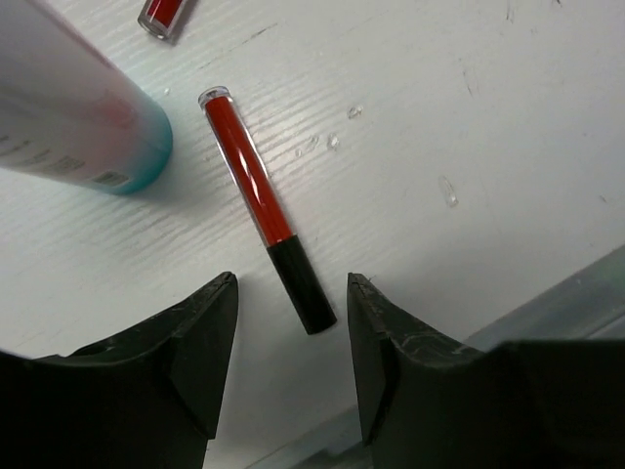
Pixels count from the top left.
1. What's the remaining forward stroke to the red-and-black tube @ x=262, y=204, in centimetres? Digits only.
2.7
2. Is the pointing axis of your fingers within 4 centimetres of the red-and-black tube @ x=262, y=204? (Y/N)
Y.
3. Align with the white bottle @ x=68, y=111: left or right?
left
